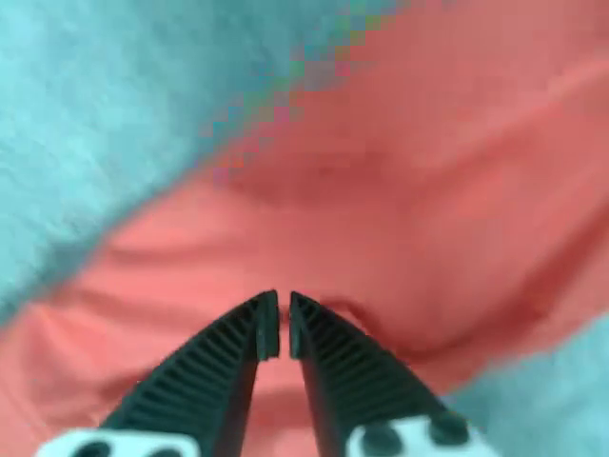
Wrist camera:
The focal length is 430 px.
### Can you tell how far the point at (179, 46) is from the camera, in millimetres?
approximately 142 mm

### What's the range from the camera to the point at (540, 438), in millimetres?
approximately 199 mm

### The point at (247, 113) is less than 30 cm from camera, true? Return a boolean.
true

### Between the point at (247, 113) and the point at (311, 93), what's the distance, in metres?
approximately 0.023 m

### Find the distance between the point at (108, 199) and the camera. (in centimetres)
approximately 15.9 cm

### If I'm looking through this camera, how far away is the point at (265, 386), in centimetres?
approximately 18.7 cm

